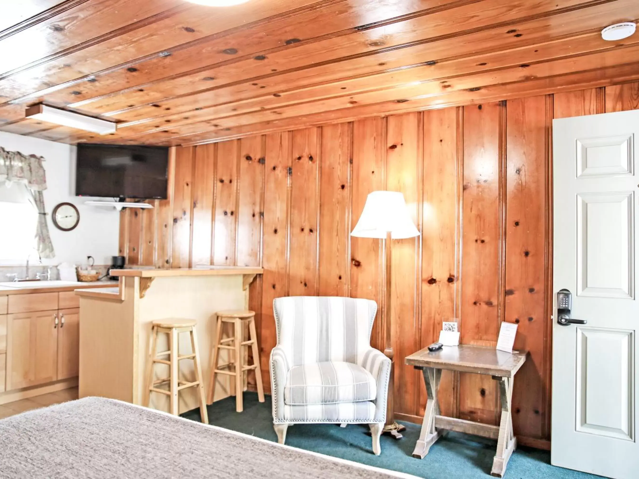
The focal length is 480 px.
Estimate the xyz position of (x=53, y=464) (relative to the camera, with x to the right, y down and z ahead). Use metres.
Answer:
(-0.70, 0.59, 1.23)

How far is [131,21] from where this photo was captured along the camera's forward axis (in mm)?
2273

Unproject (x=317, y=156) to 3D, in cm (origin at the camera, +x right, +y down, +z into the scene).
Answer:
(-2, -72, 413)

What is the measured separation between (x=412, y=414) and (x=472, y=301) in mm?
978

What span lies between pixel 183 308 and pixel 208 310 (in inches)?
11.1

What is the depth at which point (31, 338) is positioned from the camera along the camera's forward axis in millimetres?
4001

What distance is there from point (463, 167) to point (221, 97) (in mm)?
1833

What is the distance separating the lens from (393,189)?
375 centimetres

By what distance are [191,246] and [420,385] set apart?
2.64m

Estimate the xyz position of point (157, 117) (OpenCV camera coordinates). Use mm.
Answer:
(-1348, -1015, 3908)

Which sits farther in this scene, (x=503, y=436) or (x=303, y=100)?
(x=303, y=100)

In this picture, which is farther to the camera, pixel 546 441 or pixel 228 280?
pixel 228 280

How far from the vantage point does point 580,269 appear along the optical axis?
2885 mm

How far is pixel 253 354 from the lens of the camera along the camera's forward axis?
4146 millimetres

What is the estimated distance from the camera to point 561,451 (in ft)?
9.42

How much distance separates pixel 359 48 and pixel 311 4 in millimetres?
521

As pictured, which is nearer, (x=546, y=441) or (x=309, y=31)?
(x=309, y=31)

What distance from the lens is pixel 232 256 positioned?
459 centimetres

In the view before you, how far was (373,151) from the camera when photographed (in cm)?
386

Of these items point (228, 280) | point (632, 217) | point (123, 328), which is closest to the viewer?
point (632, 217)

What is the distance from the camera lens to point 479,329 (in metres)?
3.38

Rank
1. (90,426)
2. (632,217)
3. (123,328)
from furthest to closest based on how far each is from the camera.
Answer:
(123,328) → (632,217) → (90,426)

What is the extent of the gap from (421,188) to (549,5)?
1.68m
